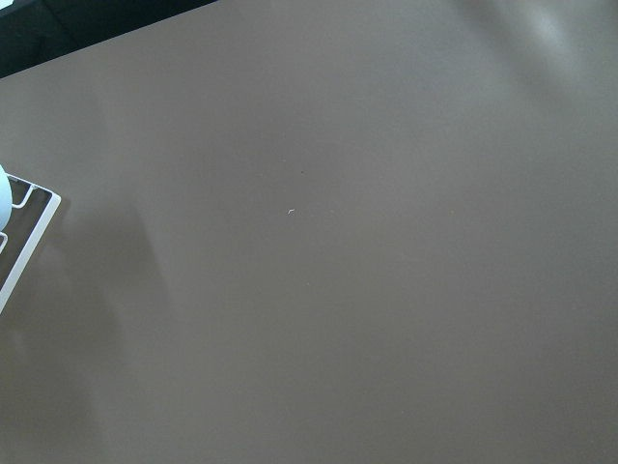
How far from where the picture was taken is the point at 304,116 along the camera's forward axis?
19.01 inches

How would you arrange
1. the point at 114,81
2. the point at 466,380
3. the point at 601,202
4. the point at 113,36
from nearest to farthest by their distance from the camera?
the point at 466,380
the point at 601,202
the point at 114,81
the point at 113,36

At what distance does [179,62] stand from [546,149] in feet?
1.337

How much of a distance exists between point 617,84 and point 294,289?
0.415 metres

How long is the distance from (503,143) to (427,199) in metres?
0.104

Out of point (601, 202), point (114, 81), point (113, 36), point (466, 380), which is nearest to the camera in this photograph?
point (466, 380)

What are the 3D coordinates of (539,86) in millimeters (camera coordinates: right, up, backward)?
(250, 161, -487)

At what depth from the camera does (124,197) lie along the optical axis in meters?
0.463

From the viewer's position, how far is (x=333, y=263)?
44.2cm

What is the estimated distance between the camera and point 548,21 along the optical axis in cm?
50.8

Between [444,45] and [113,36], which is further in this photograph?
[113,36]

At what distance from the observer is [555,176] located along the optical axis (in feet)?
1.513

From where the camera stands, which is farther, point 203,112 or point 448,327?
point 203,112

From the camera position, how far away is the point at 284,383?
0.414 metres

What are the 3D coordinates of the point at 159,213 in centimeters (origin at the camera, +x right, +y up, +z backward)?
(-15.3, 2.2, -45.8)

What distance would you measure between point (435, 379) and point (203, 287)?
23.5 cm

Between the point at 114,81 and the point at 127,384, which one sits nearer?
the point at 127,384

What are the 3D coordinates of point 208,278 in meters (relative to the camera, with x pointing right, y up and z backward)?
(-0.099, -0.043, -0.440)

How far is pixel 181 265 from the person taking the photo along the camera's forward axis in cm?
44.4

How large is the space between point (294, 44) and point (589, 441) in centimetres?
49.0

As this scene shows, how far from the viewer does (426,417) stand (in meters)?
0.405

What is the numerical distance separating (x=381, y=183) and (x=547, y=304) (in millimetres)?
197

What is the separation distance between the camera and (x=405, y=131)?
18.76 inches
